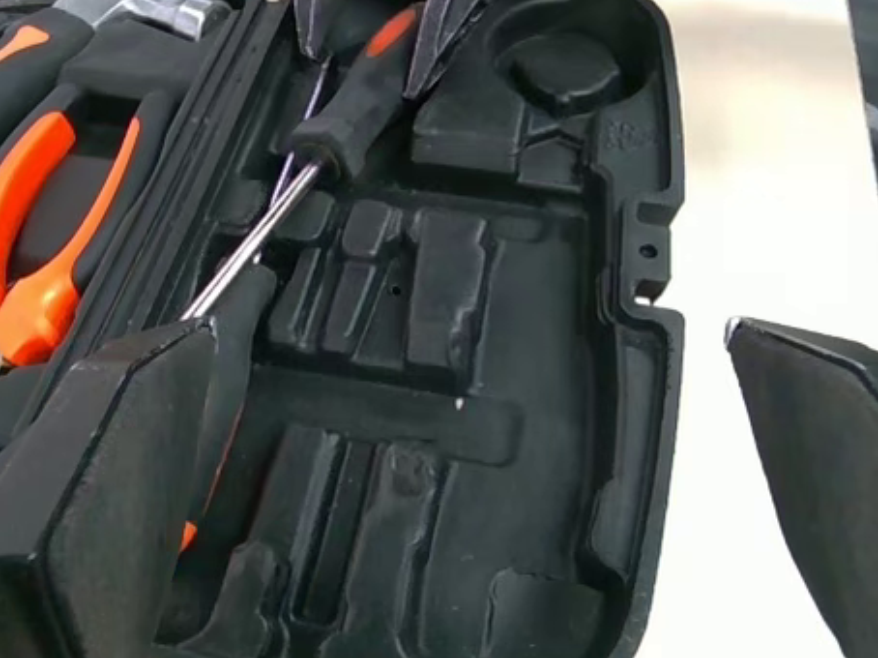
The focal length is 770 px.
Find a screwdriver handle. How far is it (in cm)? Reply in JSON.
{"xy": [339, 138], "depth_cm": 22.9}
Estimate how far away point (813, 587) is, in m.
0.082
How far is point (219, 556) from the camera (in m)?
0.182
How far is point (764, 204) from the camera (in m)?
0.253
